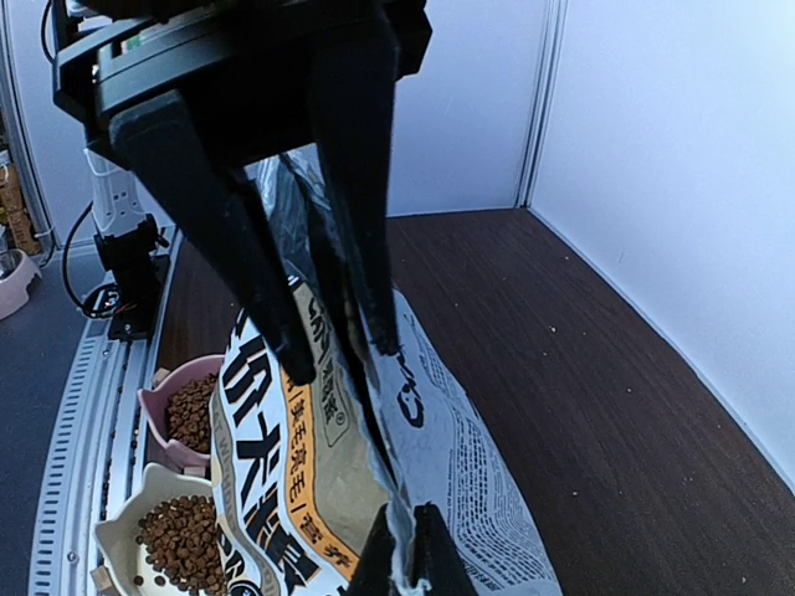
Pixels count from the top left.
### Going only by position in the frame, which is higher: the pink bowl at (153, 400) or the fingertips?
The pink bowl at (153, 400)

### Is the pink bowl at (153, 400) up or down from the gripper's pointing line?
Down

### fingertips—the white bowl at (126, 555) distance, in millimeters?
317 millimeters

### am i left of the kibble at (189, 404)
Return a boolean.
False

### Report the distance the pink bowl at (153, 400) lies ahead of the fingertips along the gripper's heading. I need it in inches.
8.4 inches

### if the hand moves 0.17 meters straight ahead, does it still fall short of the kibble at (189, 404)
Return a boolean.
True

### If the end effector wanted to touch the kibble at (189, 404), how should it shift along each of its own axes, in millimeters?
Left by 211 millimeters, then down by 156 millimeters, then forward by 228 millimeters

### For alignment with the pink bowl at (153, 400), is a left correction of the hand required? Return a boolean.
True

